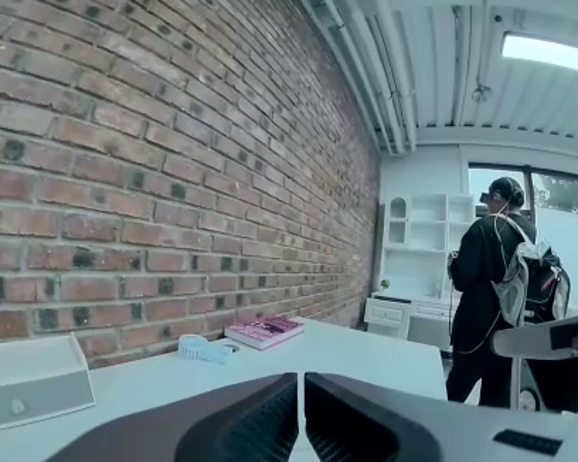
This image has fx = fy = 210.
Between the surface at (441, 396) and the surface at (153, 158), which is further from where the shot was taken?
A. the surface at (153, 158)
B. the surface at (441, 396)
A
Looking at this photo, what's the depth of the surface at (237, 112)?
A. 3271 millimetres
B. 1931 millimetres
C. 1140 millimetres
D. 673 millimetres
D
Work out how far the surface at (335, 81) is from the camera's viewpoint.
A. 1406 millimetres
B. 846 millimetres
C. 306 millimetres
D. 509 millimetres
A
